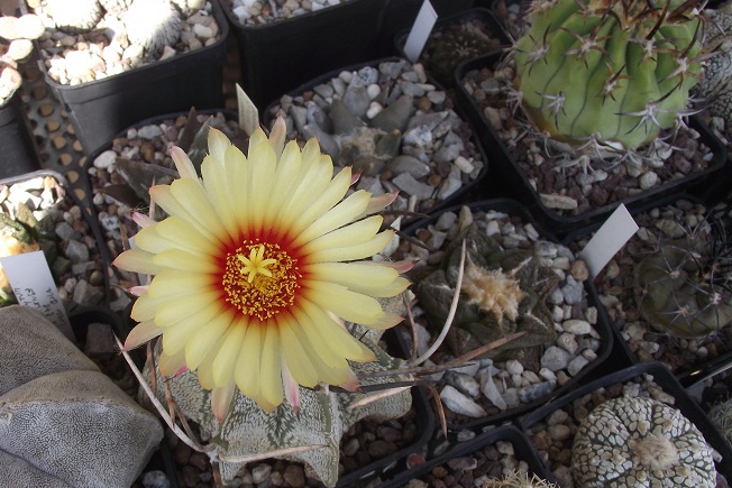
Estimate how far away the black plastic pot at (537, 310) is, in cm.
32.6
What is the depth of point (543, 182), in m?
0.36
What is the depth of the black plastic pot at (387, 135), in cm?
37.4
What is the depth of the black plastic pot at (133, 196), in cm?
35.0
